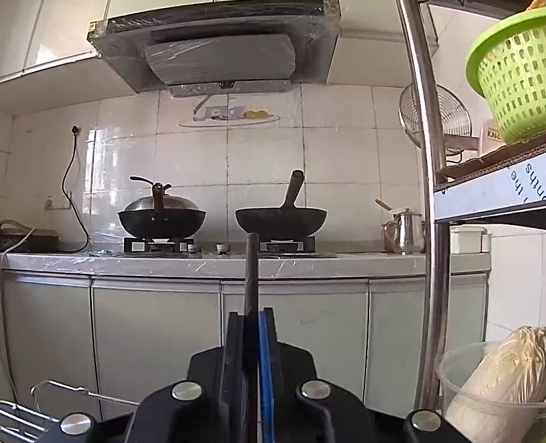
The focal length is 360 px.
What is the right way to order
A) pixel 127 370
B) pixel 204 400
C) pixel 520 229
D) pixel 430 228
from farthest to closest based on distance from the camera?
1. pixel 127 370
2. pixel 520 229
3. pixel 430 228
4. pixel 204 400

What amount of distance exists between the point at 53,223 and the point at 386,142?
160.0cm

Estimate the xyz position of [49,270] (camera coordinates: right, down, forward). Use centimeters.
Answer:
(-67.9, 14.7, 93.0)

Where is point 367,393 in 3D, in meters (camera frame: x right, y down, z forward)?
(0.269, 0.475, 0.892)

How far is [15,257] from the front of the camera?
93.3cm

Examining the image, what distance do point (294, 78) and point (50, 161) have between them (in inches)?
49.24

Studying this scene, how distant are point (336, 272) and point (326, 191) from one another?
25.00 inches

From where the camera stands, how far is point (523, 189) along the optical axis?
256 millimetres

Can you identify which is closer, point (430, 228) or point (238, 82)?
point (430, 228)

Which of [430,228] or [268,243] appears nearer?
[430,228]

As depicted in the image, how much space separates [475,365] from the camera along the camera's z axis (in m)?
0.412

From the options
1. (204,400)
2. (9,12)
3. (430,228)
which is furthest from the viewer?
(9,12)

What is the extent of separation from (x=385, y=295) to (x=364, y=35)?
880mm

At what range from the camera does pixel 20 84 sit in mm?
1220

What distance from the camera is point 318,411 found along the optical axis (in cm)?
7.1

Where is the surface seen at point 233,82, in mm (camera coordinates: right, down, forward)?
(-168, -618, 1504)

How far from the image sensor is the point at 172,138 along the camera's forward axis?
5.000 feet

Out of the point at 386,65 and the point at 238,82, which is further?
the point at 238,82

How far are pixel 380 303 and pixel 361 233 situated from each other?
0.586m

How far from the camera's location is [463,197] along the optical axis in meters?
0.376

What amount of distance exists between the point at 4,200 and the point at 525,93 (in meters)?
2.067

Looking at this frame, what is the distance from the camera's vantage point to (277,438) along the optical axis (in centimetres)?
6.4

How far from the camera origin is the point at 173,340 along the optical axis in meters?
0.914
